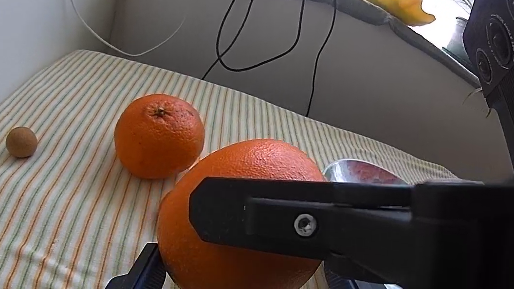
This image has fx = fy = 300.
1. For my lab report, what is the width of the large orange at [158, 133]? (in mm)
70 mm
2. Let me check the distance from the large orange at [158, 133] to the small brown fruit at [21, 141]. (in mm)
116 mm
